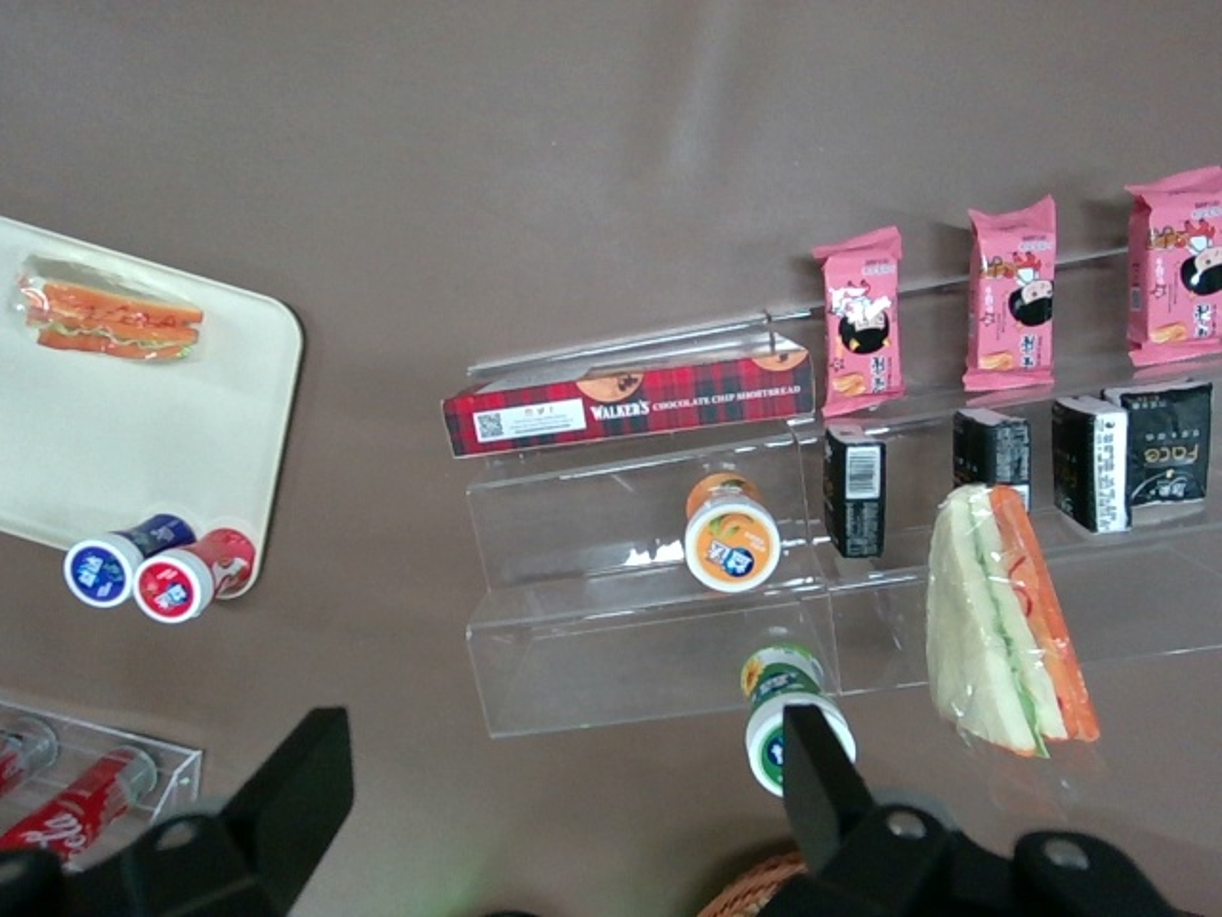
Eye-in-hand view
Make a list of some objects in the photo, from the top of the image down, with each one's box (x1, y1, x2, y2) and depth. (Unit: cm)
1. pink snack packet: [1127, 166, 1222, 367], 47.2 cm
2. pink snack packet: [964, 197, 1056, 392], 48.1 cm
3. white tray: [0, 218, 302, 585], 63.0 cm
4. pink snack packet: [813, 225, 905, 418], 49.2 cm
5. wrapped sandwich: [19, 258, 204, 361], 51.4 cm
6. red plaid cookie box: [443, 332, 813, 457], 46.7 cm
7. small black box: [1104, 382, 1212, 508], 44.2 cm
8. small black box: [1052, 397, 1130, 533], 42.8 cm
9. small black box: [953, 409, 1031, 510], 43.3 cm
10. small black box: [823, 424, 886, 558], 43.9 cm
11. white plastic bottle: [684, 472, 781, 592], 42.5 cm
12. wrapped sandwich: [926, 485, 1100, 757], 36.6 cm
13. white plastic bottle: [741, 644, 855, 797], 42.1 cm
14. clear acrylic display stand: [0, 701, 202, 869], 68.7 cm

